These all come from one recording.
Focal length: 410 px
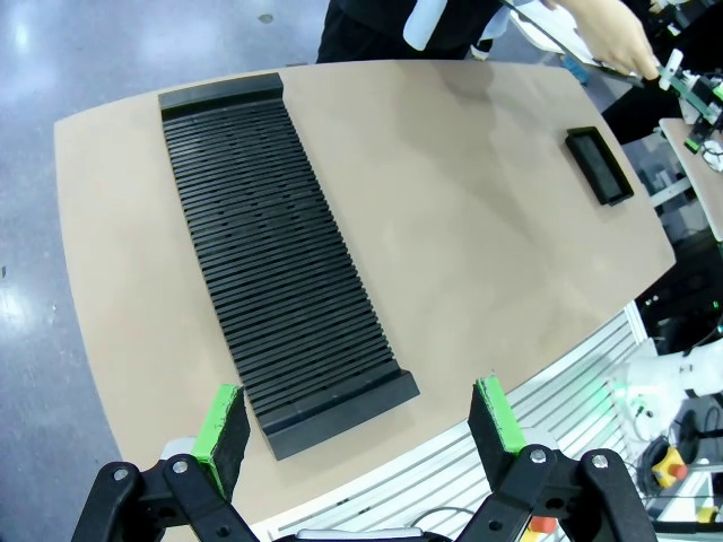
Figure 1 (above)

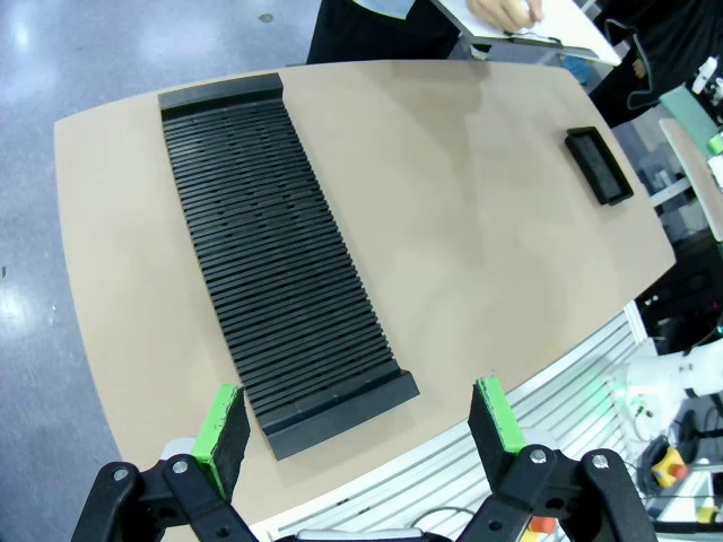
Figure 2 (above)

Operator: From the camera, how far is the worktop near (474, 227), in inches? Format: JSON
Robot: {"answer_in": 24.5}
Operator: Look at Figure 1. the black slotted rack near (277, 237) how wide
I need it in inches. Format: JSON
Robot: {"answer_in": 7.0}
